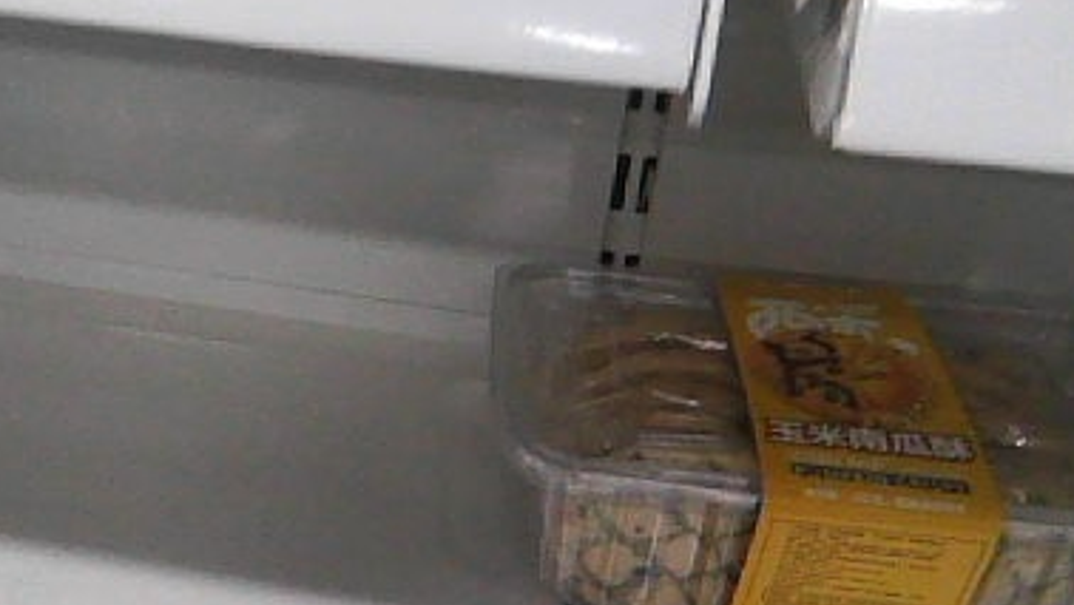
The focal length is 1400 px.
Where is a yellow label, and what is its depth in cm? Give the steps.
Pixel: (882, 524)
Edge pixels: (763, 477), (990, 473)
Size in the image = √((990 - 763)² + (477 - 473)²) = 227 px
Real size ≈ 7.4 cm
Distance = focal length · real size / size in the image = 1400 · 7.4 / 227 = 45.6 cm
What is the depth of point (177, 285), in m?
0.703
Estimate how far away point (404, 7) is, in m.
0.264
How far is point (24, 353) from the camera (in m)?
0.660
